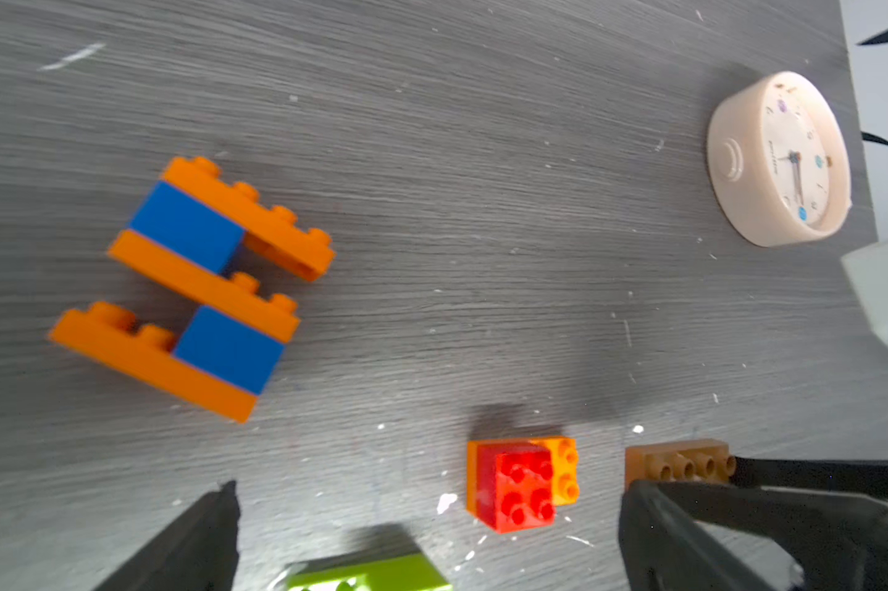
**Question:** Vertically, in the gripper's view, how far is the clock @ (782, 157) from the jaws' center line? Tell me briefly.
**Answer:** Estimate: 0.026 m up.

**Question:** Which way is the clock @ (782, 157) from the fingertips, left or right, and how far? Tell me briefly.
**Answer:** Around 0.285 m right.

**Question:** Along the approach axis only, how far from the fingertips to the clock @ (782, 157)? Tell me briefly.
**Answer:** Still 0.269 m.

